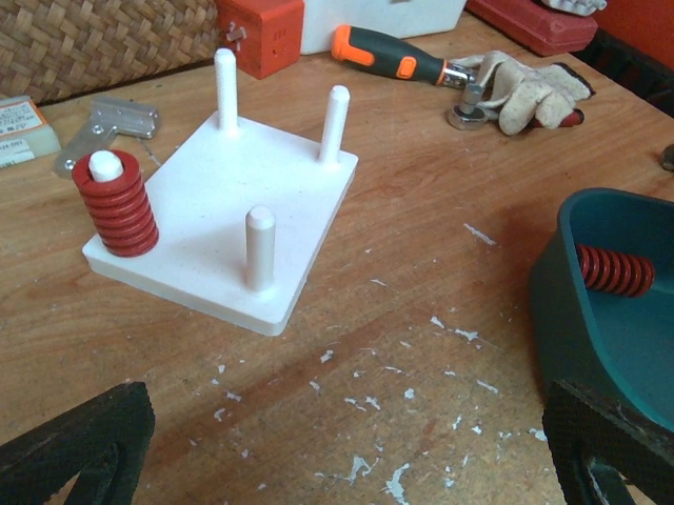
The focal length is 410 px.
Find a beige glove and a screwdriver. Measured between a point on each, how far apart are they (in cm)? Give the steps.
Beige glove: pixel (528, 94), depth ≈ 38.3 cm
Screwdriver: pixel (377, 53), depth ≈ 40.6 cm
Gap in the image plane ≈ 14.8 cm
Depth gap = 40.6 - 38.3 = 2.3 cm
Distance = sqrt(gap in the image plane^2 + depth gap^2) = sqrt(14.8^2 + 2.3^2) = 15.0 cm
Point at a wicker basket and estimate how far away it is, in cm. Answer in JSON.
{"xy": [64, 47], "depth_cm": 29.0}
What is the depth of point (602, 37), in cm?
57.6
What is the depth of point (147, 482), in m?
0.178
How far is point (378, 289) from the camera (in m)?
0.263
